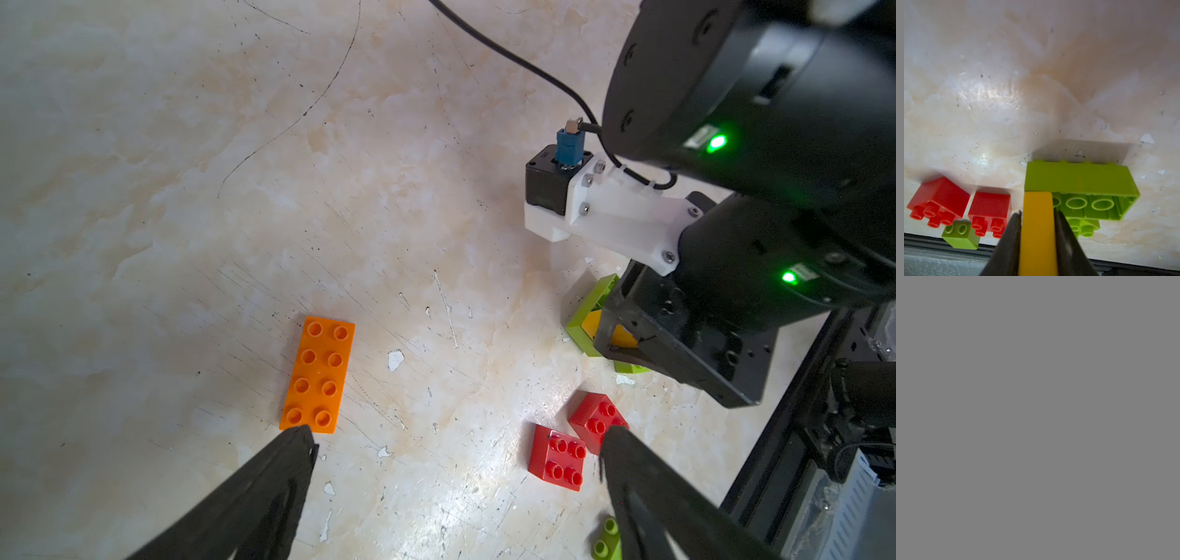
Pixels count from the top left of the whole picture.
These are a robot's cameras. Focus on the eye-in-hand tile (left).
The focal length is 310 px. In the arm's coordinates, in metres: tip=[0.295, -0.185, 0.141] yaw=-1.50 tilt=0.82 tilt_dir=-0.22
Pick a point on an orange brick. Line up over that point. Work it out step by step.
Orange brick: pixel (317, 373)
Going straight down, the gripper lands at: (396, 404)
Gap right in the image: about -0.052 m
Gap up in the image: about 0.019 m
Image right, in the arm's axes = (cos(yaw), sin(yaw)) = (cos(-1.50), sin(-1.50)) = (0.071, -0.997)
Image up, in the arm's axes = (-sin(yaw), cos(yaw)) = (0.997, 0.071)
Move = gap right * image right + gap up * image up = -0.052 * (0.071, -0.997) + 0.019 * (0.997, 0.071) = (0.015, 0.053) m
New position = tip + move = (0.295, -0.185) + (0.015, 0.053) = (0.310, -0.132) m
Distance to move = sqrt(0.015^2 + 0.053^2) = 0.055 m
Lined up before the move (within 0.02 m)? 0.055 >= 0.02, so no
